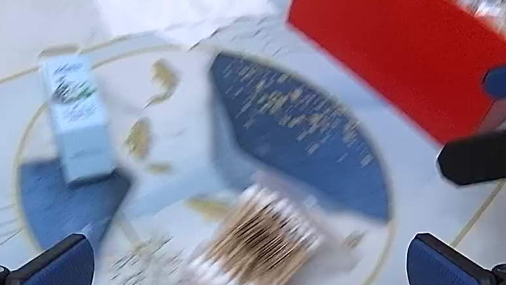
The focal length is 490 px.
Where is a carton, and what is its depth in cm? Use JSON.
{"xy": [78, 118], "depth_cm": 27.0}
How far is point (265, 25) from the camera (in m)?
0.443
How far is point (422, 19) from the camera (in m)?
0.339
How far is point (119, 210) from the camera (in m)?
0.268
